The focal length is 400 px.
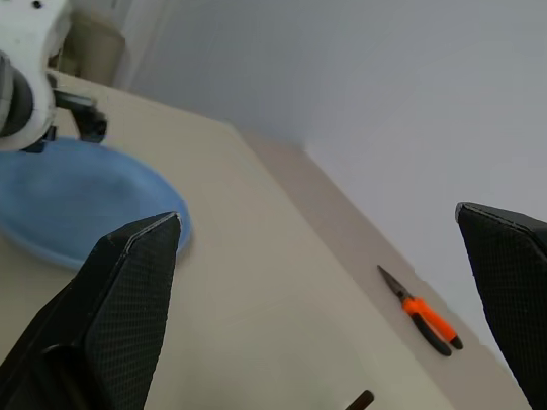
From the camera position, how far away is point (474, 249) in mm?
94

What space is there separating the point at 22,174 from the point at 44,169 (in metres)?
0.024

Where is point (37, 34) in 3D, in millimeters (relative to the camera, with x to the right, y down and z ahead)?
(-140, -101, 237)

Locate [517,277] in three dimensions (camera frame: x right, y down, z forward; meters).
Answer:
(0.047, 0.014, 0.077)

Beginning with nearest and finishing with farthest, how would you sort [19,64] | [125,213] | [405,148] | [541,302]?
[541,302] < [19,64] < [125,213] < [405,148]

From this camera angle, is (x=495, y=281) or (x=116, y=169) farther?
(x=116, y=169)

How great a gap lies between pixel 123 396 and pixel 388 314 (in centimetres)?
49.0

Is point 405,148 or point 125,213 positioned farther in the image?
point 405,148

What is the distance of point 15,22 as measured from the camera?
235mm

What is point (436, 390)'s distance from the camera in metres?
0.432

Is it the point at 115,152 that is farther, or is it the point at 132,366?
the point at 115,152

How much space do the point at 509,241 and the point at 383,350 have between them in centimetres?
40.1

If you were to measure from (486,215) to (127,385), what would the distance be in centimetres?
8.1

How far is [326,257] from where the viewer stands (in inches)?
21.92

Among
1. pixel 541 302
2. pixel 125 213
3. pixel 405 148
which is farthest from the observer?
pixel 405 148

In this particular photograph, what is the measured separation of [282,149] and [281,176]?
132mm

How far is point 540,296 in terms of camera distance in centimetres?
7.0

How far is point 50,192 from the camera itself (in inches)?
14.57

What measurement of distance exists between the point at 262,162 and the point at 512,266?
26.10 inches

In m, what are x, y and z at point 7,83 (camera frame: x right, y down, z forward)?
(-0.142, -0.065, 0.213)

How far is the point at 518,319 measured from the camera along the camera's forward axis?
7.7cm

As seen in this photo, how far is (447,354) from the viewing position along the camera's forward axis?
49.8cm

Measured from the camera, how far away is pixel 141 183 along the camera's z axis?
1.469 feet
